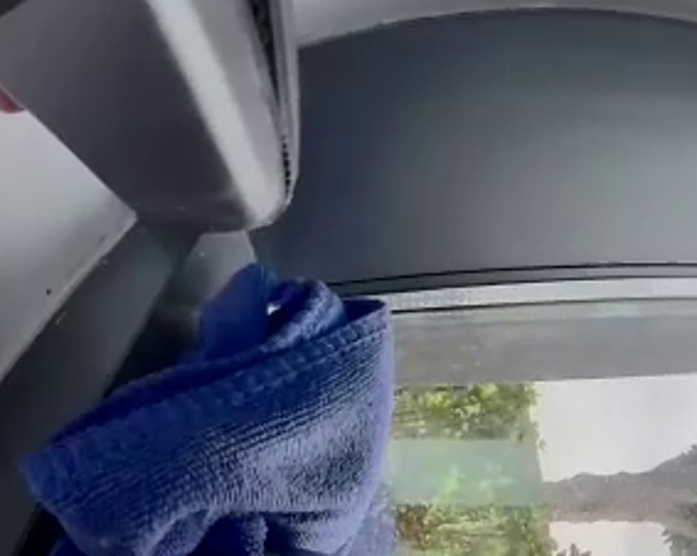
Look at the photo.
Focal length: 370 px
The range from the camera to the cloth seen at <235, 434> is 6.8cm.
In this image, the depth of the spot at pixel <429, 325> is roughly 21.3cm.
The spot at pixel <456, 227> is at a depth of 17.9cm.
